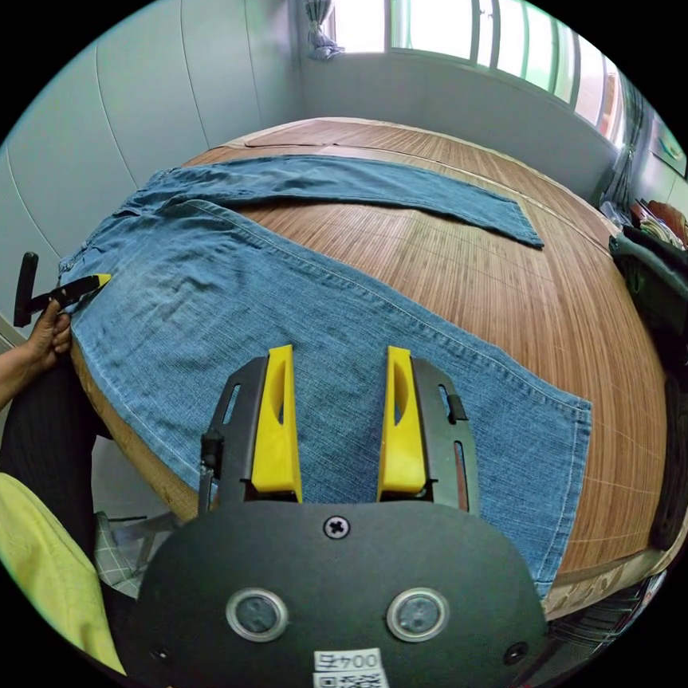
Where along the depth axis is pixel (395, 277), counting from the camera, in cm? Roughly 22.9 centimeters.
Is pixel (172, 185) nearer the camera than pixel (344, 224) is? no
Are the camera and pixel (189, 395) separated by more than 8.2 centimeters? yes
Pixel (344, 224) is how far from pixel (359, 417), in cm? Roughly 24.7 centimeters in a straight line.
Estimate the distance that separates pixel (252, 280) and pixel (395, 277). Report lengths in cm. Estimated: 15.1 centimeters.
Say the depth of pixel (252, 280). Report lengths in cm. Estimated at 22.1 centimeters.
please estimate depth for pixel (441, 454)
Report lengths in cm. 6.6 centimeters or so.
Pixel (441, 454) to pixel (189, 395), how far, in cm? ~18.6 centimeters
